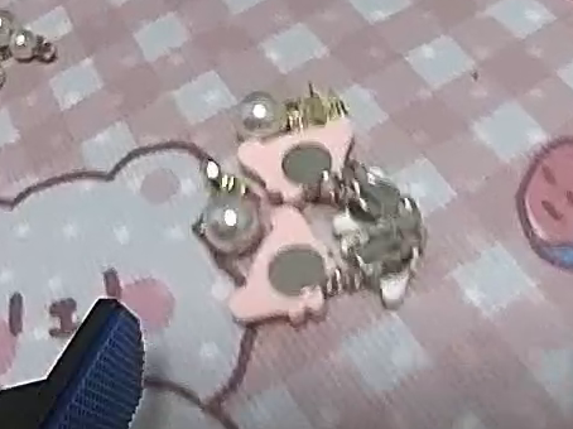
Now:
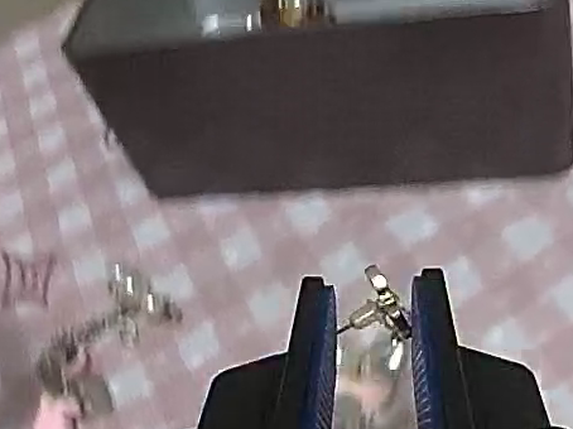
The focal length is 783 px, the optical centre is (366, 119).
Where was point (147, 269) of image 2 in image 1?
[19, 12]
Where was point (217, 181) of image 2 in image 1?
out of view
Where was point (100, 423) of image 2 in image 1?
out of view
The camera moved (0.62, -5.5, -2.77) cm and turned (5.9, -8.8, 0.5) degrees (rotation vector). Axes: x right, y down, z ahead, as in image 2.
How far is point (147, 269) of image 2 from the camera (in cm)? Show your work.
In image 1: (19, 12)
Lens distortion: too large to triangulate
Depth ≈ 24.1 cm
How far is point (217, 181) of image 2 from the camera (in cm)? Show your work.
In image 1: out of view, so can't triangulate
Depth ≈ 24.8 cm
